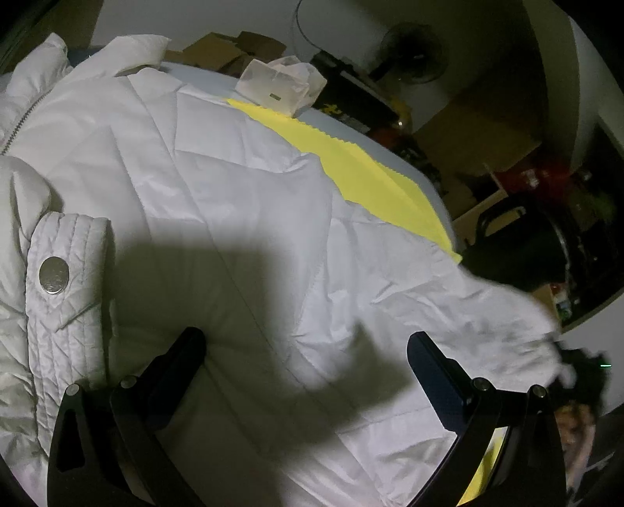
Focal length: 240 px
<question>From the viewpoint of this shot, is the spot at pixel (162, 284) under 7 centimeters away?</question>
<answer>nope</answer>
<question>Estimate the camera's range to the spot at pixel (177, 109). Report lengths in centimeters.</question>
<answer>14.0 centimeters</answer>
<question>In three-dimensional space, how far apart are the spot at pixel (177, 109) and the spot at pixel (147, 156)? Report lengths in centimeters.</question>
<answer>6.1 centimeters</answer>
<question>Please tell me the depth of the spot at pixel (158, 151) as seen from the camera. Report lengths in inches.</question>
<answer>4.6 inches</answer>
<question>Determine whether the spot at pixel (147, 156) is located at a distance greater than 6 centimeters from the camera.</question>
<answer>yep</answer>
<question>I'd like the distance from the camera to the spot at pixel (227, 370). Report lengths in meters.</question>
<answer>0.104 meters</answer>
